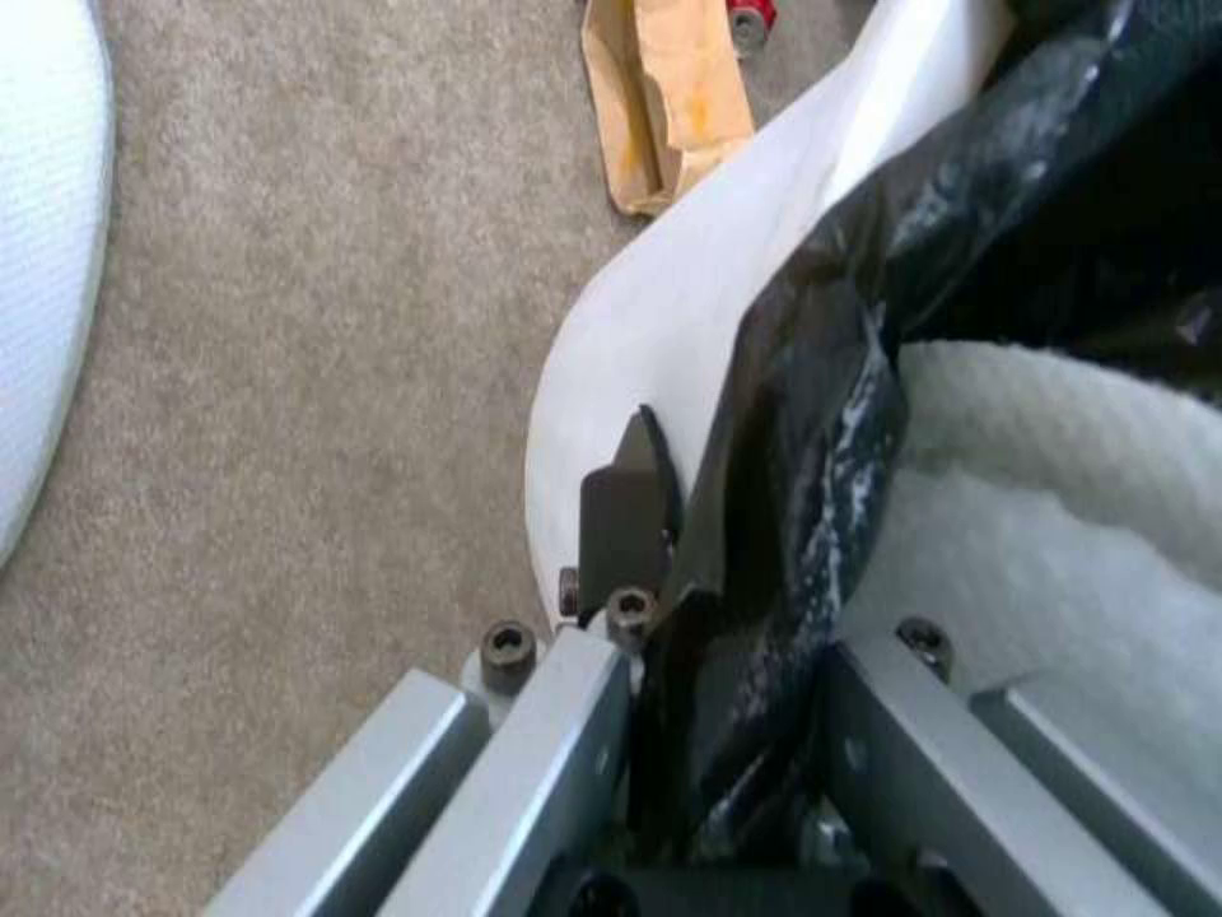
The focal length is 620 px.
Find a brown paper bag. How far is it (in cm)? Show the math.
Location: (670, 103)
Endpoints: (595, 114), (744, 87)
Size in pixels = √((744 − 595)² + (114 − 87)²) = 151 px
Real size ≈ 12.1 cm
Distance = focal length × real size / size in pixels = 620 × 12.1 / 151 = 49.7 cm
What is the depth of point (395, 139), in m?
0.400
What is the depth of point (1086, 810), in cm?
6.9
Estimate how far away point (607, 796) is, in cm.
8.6
